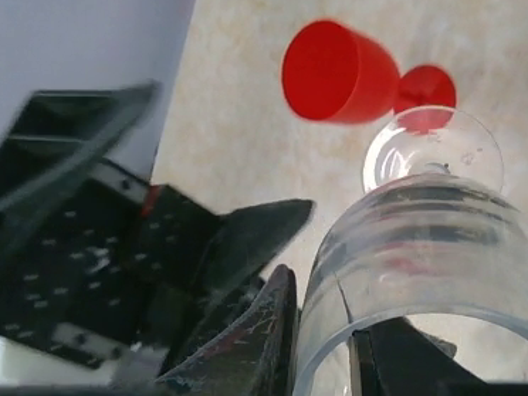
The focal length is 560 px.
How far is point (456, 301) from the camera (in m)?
0.11
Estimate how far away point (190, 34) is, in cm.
82.0
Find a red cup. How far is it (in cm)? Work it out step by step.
Location: (341, 80)
Edge pixels: (283, 61), (396, 89)
Size in the image = sqrt((396 - 283)^2 + (89 - 61)^2) = 116 px
Real size: about 9.7 cm
Depth = focal length * real size / size in the image = 560 * 9.7 / 116 = 46.8 cm
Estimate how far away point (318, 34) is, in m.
0.45
